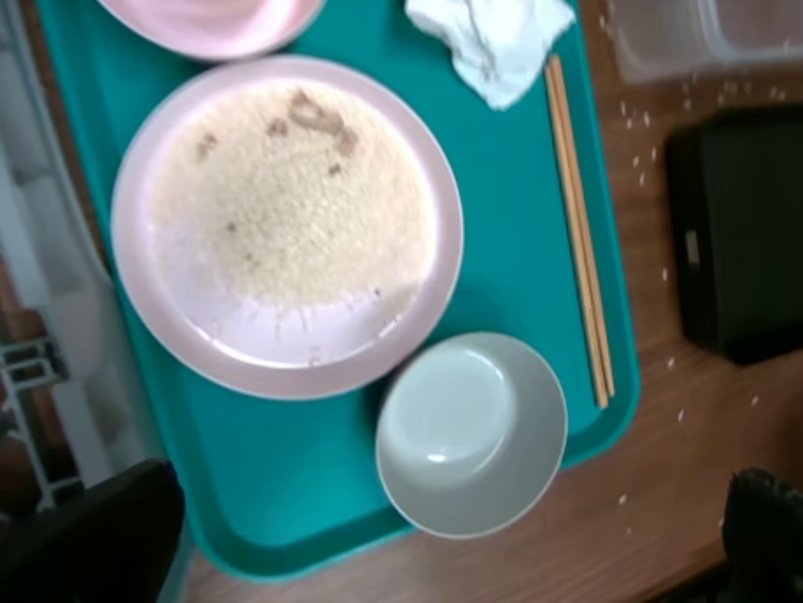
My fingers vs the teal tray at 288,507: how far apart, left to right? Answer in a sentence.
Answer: The left-right offset of the teal tray at 288,507 with respect to the end effector is 9.8 cm to the left.
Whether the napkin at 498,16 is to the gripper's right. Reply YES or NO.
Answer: YES.
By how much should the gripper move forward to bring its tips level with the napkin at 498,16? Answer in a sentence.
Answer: The fingertips would come level with the napkin at 498,16 after a forward move of 30.4 cm.
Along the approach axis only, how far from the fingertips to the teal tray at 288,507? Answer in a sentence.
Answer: In the pointing direction, the distance still to close between the jaws and the teal tray at 288,507 is 17.4 cm.
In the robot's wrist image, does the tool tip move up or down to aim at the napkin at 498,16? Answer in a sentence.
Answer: To point straight at the napkin at 498,16, the robot's hand shifts in its camera picture up.
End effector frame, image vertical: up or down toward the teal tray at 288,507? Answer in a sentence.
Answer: In the wrist camera frame, the gripper points at the teal tray at 288,507 by going down.
